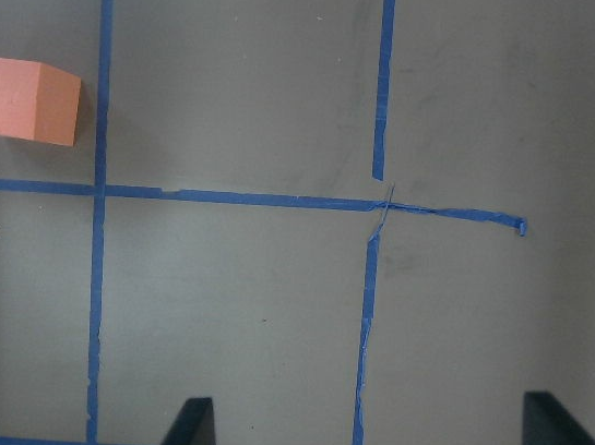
Can you see if the orange block is left of the fingertips? (yes/no) yes
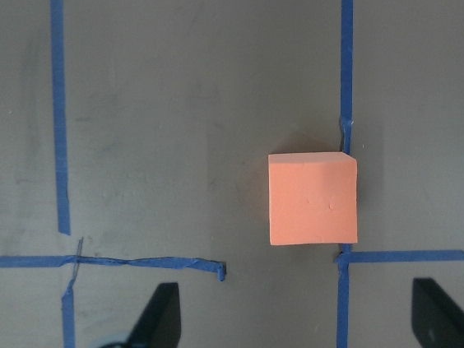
Can you see if the orange block is left of the fingertips? (yes/no) no
